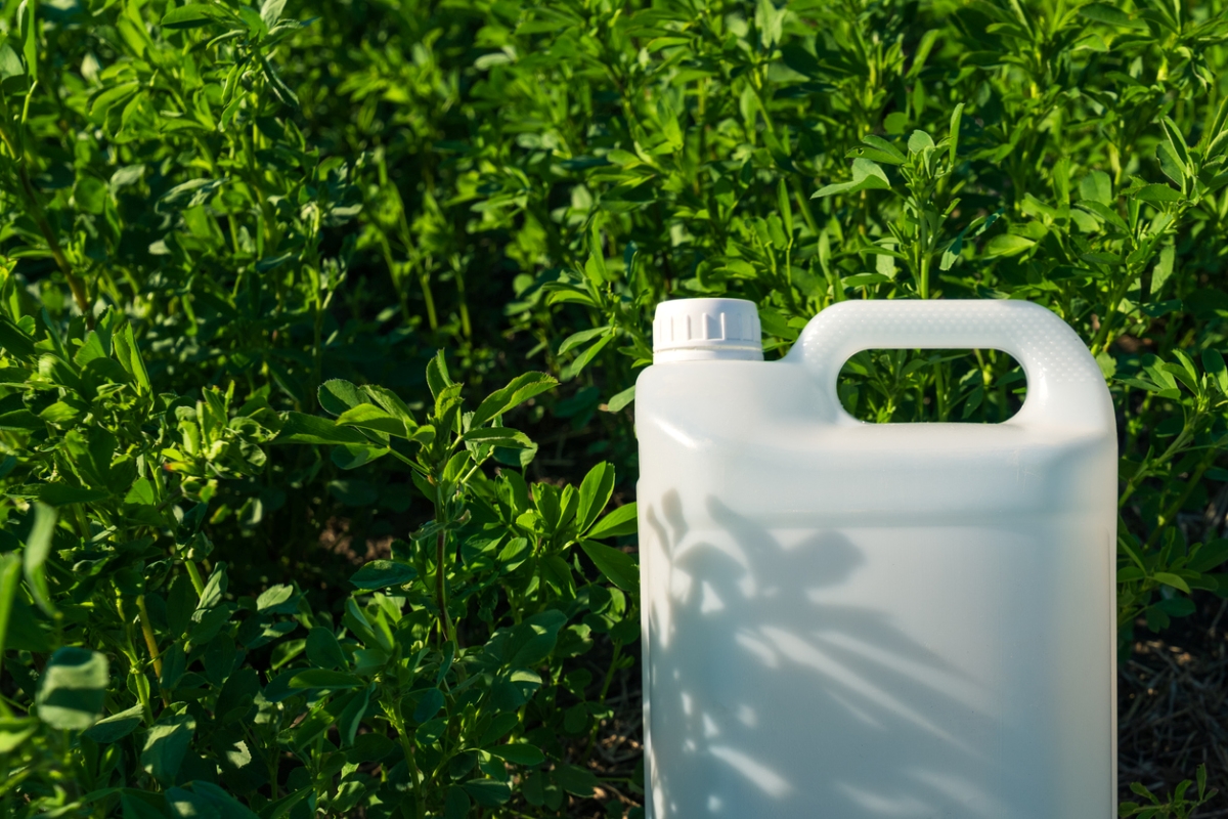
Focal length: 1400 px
Input: In actual size, not how it looks in the picture, is the textured grip on handle @ column 965, row 328 or the green leaf @ column 39, row 556 bigger?
Output: The textured grip on handle.
Input: What is the real-world size of the white screw cap @ column 706, row 331 at its longest? [cm]
Output: 4.3 cm.
Input: How far is the textured grip on handle @ column 965, row 328 located from the green leaf @ column 39, row 556? [cm]
Output: 35.1 cm.
